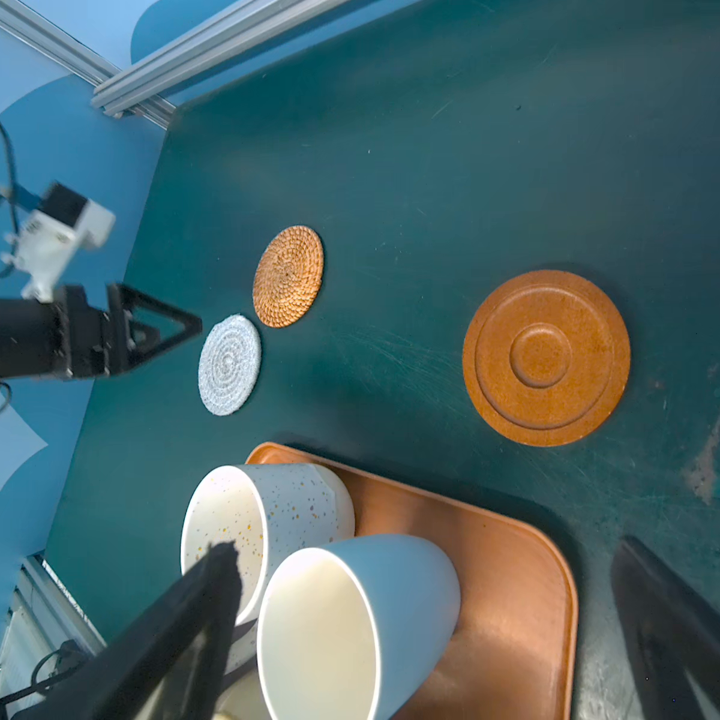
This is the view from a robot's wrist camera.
* **the rattan coaster at (287, 281) to the pale woven coaster at (227, 366) straight line:** 0.115 meters
* **measured depth of the rattan coaster at (287, 281):** 0.434 meters
* **the brown wooden coaster at (547, 338) width, estimated:** 0.107 meters
* **distant one of the orange-brown tray at (503, 673), the pale woven coaster at (227, 366):** the pale woven coaster
* **estimated 3D distance, the brown wooden coaster at (547, 338) to the orange-brown tray at (503, 673):** 0.194 meters
